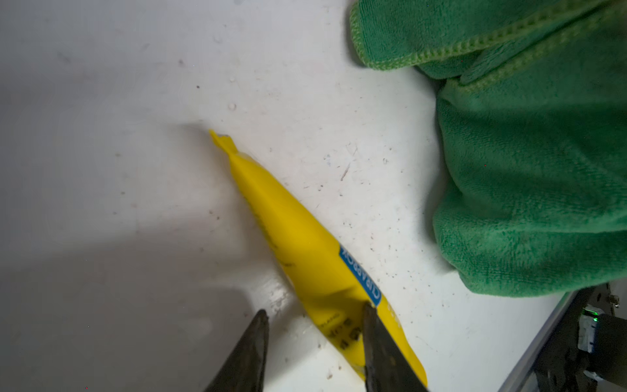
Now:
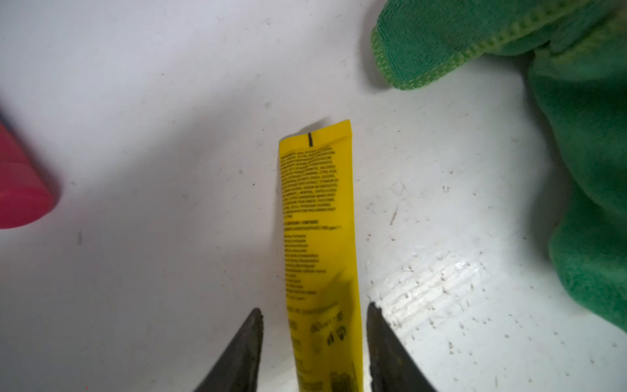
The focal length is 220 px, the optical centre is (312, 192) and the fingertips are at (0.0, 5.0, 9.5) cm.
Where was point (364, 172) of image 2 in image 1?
[328, 123]
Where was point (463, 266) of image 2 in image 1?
[387, 229]
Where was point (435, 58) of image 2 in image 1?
[398, 50]
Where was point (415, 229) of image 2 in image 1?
[359, 190]
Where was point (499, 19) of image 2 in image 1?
[451, 35]
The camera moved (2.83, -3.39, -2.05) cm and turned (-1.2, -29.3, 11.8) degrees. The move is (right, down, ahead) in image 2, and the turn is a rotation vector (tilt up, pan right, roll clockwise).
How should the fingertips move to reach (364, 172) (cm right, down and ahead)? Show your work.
In image 1: (328, 123)
Lens distortion: small
Without the rotation = (328, 123) rotated by (1.2, 29.3, -11.8) degrees = (437, 90)
Shift in y = 90 - 172 = -82 px
Pixels from centre = 90 - 192 = -102 px
Depth = (focal length × move down - pixels from centre × move ahead) / shift = (220 × (-3.39) - (-102) × (-2.05)) / (-82) = (-745.8 - 209.1) / (-82) = -954.9 / (-82) = 11.6 cm
Right of the camera = (x - centre x) × depth / focal length = (364 - 312) × 11.6 / 220 = 2.7 cm
Down from the camera = (y - centre y) × depth / focal length = (172 - 192) × 11.6 / 220 = -1.1 cm
Offset = (right, down, depth) - fingertips = (2.7, -1.1, 11.6) - (0.0, 5.0, 9.5) = (2.7, -6.1, 2.1) cm
If I closed now, would that point be between the fingertips? no
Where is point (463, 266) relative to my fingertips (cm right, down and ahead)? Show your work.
In image 1: (387, 229)
Lens distortion: small
Without the rotation = (387, 229) rotated by (1.2, 29.3, -11.8) degrees = (566, 201)
Shift in x = 566 - 463 = 103 px
Pixels from centre = 566 - 312 = 254 px
Depth = (focal length × move right - pixels from centre × move ahead) / shift = (220 × 2.83 - 254 × (-2.05)) / 103 = (622.6 - (-520.7)) / 103 = 1143.3 / 103 = 11.1 cm
Right of the camera ≈ 7.7 cm
Down from the camera ≈ 3.5 cm
Offset = (right, down, depth) - fingertips = (7.7, 3.5, 11.1) - (0.0, 5.0, 9.5) = (7.7, -1.5, 1.6) cm
If I closed now, would that point be between the fingertips? no
